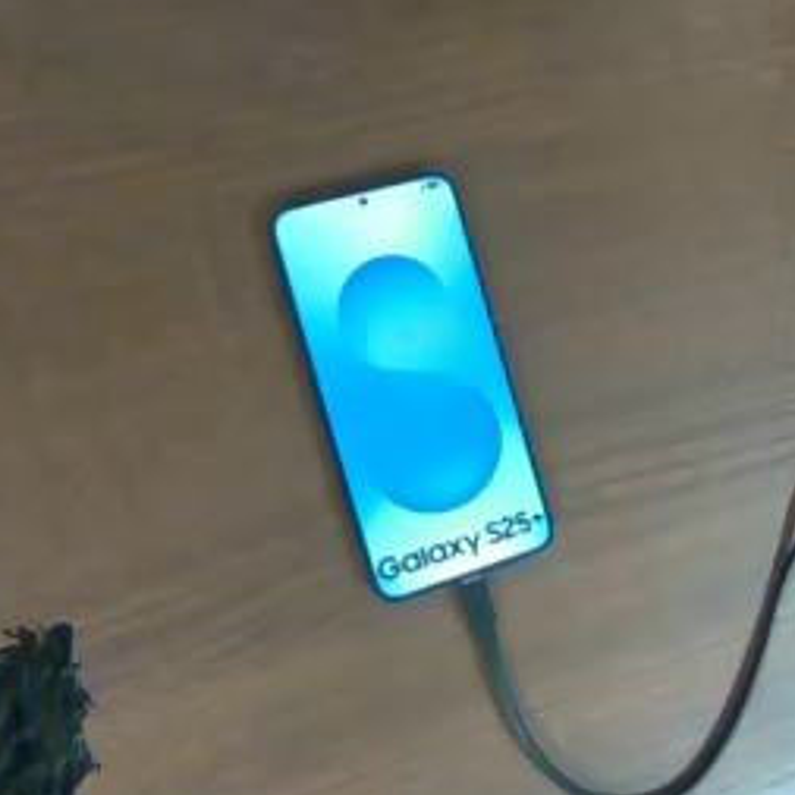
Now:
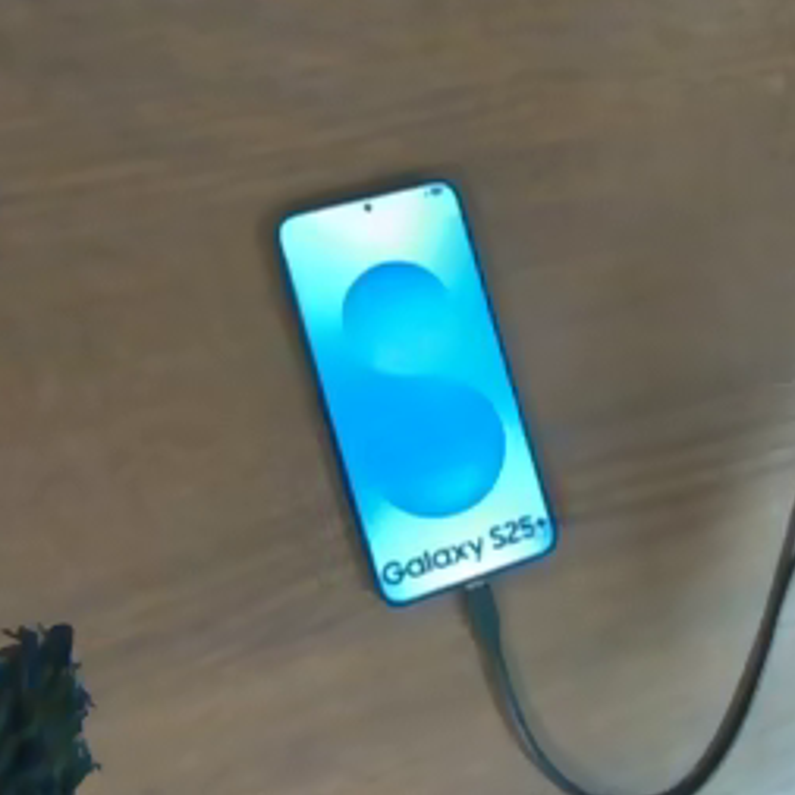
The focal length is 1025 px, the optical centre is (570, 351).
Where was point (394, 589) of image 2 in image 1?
[390, 584]
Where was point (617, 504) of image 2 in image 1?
[613, 499]
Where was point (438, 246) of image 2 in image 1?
[434, 240]
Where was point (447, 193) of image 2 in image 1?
[443, 187]
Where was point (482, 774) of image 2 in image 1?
[478, 769]
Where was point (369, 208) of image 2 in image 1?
[364, 202]
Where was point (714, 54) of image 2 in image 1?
[711, 48]
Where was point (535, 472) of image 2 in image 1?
[532, 467]
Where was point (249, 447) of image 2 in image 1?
[244, 442]
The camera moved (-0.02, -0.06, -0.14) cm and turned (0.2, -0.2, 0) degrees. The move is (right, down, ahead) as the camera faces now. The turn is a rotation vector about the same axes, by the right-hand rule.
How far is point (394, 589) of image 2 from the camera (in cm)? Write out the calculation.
Match in image 1: (390, 584)
Lens distortion: small
Corrected for the turn = (390, 584) rotated by (-0.2, 0.2, 0) degrees = (394, 588)
Disparity in y = 588 - 589 = -1 px, too small to triangulate
Depth ≈ 39.7 cm
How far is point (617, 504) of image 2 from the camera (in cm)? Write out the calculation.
Match in image 1: (613, 499)
Lens distortion: small
Corrected for the turn = (613, 499) rotated by (-0.2, 0.2, 0) degrees = (617, 503)
Disparity in y = 503 - 504 = -1 px, too small to triangulate
Depth ≈ 43.4 cm
